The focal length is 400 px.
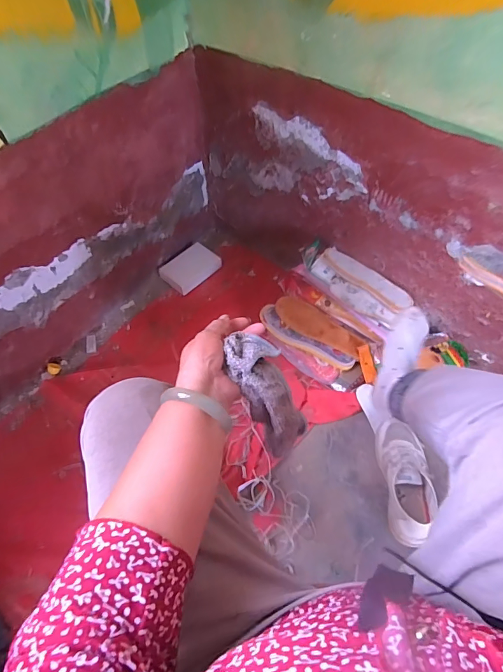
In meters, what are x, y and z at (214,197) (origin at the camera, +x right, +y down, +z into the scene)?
(-0.107, -0.405, 1.165)

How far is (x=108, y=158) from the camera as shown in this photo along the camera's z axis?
32.84 inches

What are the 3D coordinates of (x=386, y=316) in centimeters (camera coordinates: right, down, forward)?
(30.8, -4.4, 91.3)

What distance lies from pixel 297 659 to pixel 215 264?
1031mm

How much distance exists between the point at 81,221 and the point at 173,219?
0.301m

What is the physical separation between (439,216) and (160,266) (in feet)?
2.389

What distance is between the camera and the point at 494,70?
0.563 meters

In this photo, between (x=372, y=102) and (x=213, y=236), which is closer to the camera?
(x=372, y=102)

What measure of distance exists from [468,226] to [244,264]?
61.0 centimetres

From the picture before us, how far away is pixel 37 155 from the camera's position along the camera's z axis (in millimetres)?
716

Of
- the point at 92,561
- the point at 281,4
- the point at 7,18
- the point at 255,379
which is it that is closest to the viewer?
the point at 92,561

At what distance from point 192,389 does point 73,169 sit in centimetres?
62.1

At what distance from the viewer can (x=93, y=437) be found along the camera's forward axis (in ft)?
1.356

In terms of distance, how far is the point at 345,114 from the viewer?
2.471 feet

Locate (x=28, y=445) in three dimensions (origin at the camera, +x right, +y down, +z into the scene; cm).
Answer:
(-49.7, 24.6, 89.1)

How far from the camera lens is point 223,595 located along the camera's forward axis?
37.6 centimetres

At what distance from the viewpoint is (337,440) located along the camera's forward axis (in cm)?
89.8

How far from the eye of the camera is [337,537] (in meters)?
0.799

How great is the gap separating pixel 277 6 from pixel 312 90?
0.144 meters

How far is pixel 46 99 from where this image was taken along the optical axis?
0.684 meters

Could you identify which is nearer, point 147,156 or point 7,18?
point 7,18

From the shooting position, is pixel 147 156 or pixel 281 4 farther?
pixel 147 156

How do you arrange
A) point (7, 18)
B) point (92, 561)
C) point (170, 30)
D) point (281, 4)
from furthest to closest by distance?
point (170, 30) → point (281, 4) → point (7, 18) → point (92, 561)
